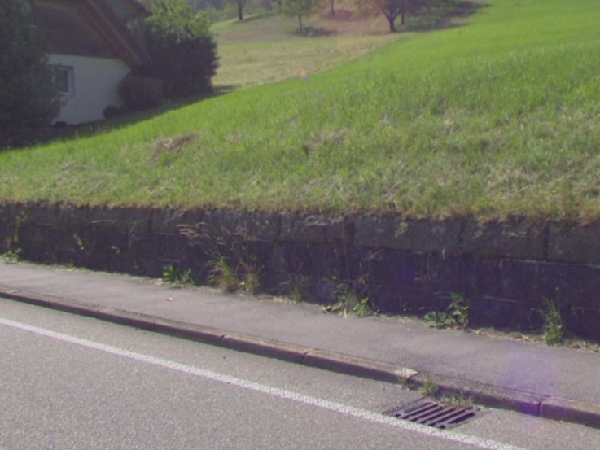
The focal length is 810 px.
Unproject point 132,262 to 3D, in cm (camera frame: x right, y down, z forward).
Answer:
(-215, 46, 1068)

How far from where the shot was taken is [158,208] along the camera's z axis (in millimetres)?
10448

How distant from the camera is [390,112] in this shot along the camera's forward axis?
997 centimetres

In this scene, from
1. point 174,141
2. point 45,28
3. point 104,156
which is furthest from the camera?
point 45,28

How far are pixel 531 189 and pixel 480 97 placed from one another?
238 centimetres

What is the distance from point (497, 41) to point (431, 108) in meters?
47.4

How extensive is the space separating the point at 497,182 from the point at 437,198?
1.96 ft

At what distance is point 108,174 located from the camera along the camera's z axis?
1242 centimetres

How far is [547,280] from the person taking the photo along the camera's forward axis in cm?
639

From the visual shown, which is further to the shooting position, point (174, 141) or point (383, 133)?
point (174, 141)

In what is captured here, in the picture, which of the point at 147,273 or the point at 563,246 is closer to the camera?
the point at 563,246

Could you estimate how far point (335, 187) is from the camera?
8586mm

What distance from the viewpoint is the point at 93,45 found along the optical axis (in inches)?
1466

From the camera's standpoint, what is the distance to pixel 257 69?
64556 millimetres

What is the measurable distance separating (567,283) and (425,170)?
2.13 m

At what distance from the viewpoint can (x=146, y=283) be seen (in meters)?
10.2

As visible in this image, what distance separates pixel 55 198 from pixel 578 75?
772cm

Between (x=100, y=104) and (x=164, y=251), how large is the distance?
2888 cm

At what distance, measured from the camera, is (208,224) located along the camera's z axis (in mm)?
9641

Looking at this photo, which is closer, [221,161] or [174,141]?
[221,161]

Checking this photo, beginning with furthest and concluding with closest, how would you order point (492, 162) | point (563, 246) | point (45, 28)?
1. point (45, 28)
2. point (492, 162)
3. point (563, 246)

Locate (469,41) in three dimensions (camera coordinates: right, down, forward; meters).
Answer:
(12.58, -13.14, 58.72)

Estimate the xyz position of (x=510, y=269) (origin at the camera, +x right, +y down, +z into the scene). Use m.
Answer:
(1.76, 0.36, 6.75)
